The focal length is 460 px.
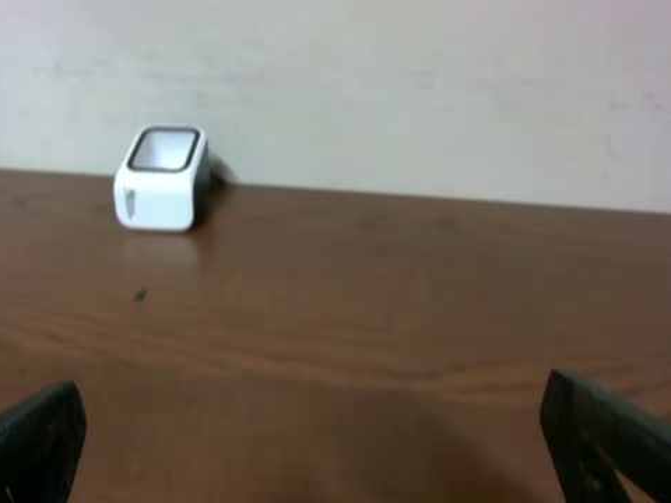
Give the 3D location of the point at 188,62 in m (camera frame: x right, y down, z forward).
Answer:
(-0.180, -0.230, 0.538)

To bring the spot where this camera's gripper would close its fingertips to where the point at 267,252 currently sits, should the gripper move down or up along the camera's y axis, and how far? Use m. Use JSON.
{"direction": "up", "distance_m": 0.034}

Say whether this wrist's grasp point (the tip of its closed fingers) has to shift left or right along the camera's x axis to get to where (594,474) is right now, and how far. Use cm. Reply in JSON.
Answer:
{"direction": "right", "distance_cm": 5.4}

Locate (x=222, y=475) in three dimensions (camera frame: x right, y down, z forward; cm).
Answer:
(-6.5, 12.9, 25.6)

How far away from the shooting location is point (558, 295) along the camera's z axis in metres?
0.426

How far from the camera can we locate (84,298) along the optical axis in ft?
1.263

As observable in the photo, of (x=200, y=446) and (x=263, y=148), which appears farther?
(x=263, y=148)

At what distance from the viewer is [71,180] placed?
1.968ft

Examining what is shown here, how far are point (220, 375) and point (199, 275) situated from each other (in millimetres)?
130

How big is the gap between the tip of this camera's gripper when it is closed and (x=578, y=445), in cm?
5.2

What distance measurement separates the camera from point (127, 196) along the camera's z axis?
471 mm

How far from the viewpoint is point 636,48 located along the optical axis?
19.35 inches

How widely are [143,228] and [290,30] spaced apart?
10.98 inches

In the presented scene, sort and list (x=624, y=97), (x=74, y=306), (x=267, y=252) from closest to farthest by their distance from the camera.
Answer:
(x=74, y=306)
(x=267, y=252)
(x=624, y=97)

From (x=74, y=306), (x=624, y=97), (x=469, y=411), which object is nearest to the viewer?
(x=469, y=411)

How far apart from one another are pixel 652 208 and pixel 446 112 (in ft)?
0.926

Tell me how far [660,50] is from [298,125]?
39.5 cm

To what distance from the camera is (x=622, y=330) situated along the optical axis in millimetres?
388

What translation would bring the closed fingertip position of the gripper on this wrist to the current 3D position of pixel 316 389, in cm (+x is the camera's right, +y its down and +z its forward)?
(-0.7, 6.2, 22.2)

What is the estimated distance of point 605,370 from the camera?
34.7 centimetres

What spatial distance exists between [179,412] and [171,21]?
448mm

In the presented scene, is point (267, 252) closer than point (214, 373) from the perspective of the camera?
No

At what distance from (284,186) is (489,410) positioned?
1.298 feet

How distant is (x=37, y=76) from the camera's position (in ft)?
1.845

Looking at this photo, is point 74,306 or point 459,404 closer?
point 459,404

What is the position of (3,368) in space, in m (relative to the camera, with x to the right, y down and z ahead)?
(-0.242, 0.085, 0.312)

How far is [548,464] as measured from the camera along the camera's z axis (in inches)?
10.93
